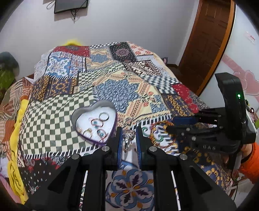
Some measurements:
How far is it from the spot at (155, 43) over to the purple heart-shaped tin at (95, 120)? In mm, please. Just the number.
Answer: 1710
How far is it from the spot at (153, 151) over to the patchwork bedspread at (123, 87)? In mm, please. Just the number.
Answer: 235
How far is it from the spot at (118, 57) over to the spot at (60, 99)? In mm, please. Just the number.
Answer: 465
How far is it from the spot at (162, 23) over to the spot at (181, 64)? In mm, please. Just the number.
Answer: 1018
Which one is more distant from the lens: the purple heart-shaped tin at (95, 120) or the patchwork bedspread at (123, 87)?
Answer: patchwork bedspread
